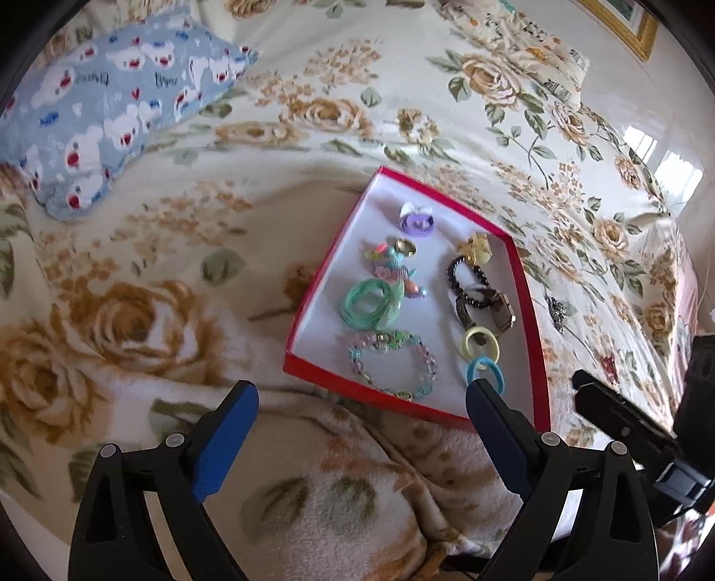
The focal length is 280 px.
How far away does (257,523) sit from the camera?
131mm

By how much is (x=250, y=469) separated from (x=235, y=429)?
107 mm

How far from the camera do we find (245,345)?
20.9 centimetres

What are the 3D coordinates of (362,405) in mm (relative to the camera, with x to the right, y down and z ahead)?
(1, 82, 217)

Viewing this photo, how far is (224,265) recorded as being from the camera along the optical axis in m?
0.242

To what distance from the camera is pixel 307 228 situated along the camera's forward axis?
29.3 cm

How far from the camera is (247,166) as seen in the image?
348 mm

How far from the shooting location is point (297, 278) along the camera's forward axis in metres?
0.252

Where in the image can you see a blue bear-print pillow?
(102, 107)

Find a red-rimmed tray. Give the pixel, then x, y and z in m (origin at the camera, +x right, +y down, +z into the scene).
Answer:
(313, 287), at (-0.036, -0.013, 0.206)

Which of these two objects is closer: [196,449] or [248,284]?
[196,449]

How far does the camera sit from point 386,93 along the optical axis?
0.490 metres

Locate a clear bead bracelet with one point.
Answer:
[393,364]

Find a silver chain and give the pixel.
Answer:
[555, 308]

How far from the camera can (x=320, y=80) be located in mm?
463

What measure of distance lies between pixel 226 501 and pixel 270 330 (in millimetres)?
141

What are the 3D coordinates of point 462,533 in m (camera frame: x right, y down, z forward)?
(0.077, 0.175, 0.148)

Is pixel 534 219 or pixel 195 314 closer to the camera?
pixel 195 314

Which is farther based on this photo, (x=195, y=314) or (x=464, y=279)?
(x=464, y=279)

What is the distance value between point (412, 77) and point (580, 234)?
64.0 cm

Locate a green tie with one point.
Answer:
(372,304)

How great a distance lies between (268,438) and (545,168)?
2.752 feet
